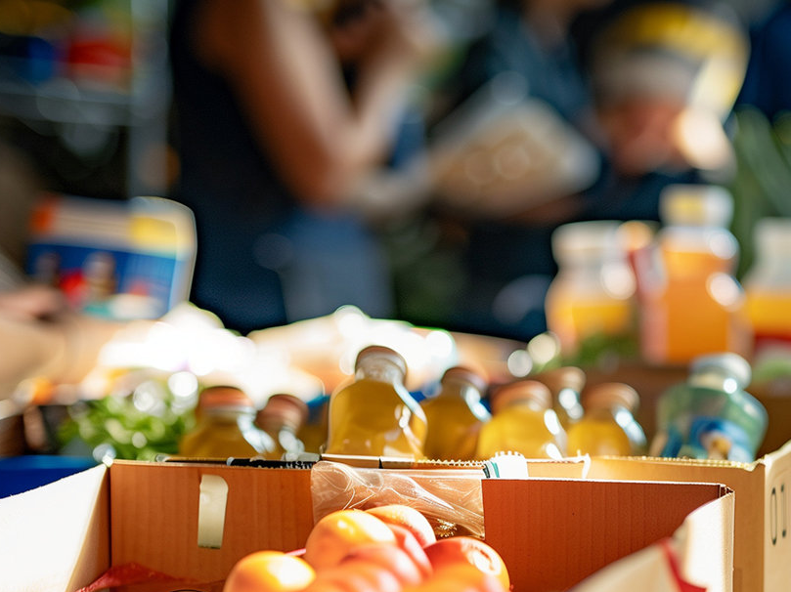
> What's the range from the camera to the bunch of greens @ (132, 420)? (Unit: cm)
The estimated depth of the bunch of greens @ (132, 420) from the camera is 185.0 centimetres.
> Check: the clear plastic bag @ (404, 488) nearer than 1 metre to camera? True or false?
False
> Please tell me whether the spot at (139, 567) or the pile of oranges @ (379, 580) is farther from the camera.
Looking at the spot at (139, 567) and the pile of oranges @ (379, 580), the one further back is the spot at (139, 567).
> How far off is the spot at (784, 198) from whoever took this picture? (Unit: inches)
The spot at (784, 198) sits 107.8 inches from the camera.
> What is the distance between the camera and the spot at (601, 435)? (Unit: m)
Along the camera's viewing axis, the spot at (601, 435) is 1.601 metres out.
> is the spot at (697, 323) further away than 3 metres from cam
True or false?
False
